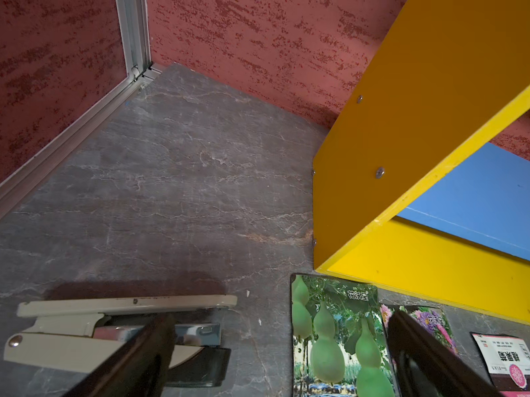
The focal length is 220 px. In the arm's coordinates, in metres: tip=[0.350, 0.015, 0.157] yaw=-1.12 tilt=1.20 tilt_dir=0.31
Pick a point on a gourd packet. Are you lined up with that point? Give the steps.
Gourd packet: at (337, 340)
Where the gripper would land if lowered vertically: (229, 360)
Offset right in the picture ≈ 0.117 m
Offset up in the picture ≈ 0.023 m
Picture right, in the arm's axes = (cos(yaw), sin(yaw)) = (cos(-1.12), sin(-1.12)) = (0.436, -0.900)
Picture up, in the arm's axes = (-sin(yaw), cos(yaw)) = (0.900, 0.436)
Move = offset right × picture right + offset up × picture up = 0.117 × (0.436, -0.900) + 0.023 × (0.900, 0.436) = (0.072, -0.095) m
New position = tip + move = (0.350, 0.015) + (0.072, -0.095) = (0.422, -0.080) m
Length of the move = √(0.072² + (-0.095)²) = 0.119 m
Lined up (within 0.02 m)? 0.119 ≥ 0.02, so no
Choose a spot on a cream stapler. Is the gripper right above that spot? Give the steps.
Cream stapler: at (112, 330)
Where the gripper would land if lowered vertically: (229, 360)
Offset right in the picture ≈ -0.091 m
Offset up in the picture ≈ 0.014 m
Picture right, in the arm's axes = (cos(yaw), sin(yaw)) = (cos(-1.12), sin(-1.12)) = (0.436, -0.900)
Picture up, in the arm's axes = (-sin(yaw), cos(yaw)) = (0.900, 0.436)
Move = offset right × picture right + offset up × picture up = -0.091 × (0.436, -0.900) + 0.014 × (0.900, 0.436) = (-0.027, 0.088) m
New position = tip + move = (0.350, 0.015) + (-0.027, 0.088) = (0.323, 0.103) m
Length of the move = √((-0.027)² + 0.088²) = 0.092 m
Lined up (within 0.02 m)? 0.092 ≥ 0.02, so no
